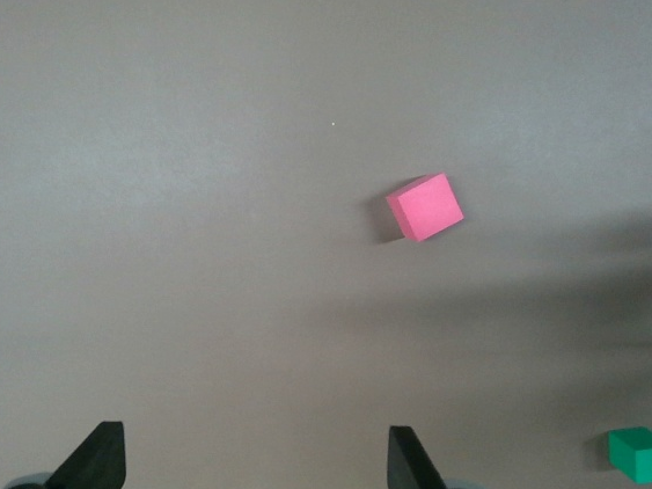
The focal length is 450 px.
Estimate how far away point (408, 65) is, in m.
0.544
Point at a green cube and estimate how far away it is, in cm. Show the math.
Location: (630, 444)
Opposite edges: (629, 429), (629, 476)
Span in pixels = 476 − 429 = 47 px
Actual span ≈ 6.3 cm
Depth = focal length × actual span / span in pixels = 450 × 6.3 / 47 = 60.3 cm
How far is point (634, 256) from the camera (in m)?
0.584
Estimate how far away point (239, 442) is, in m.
0.641
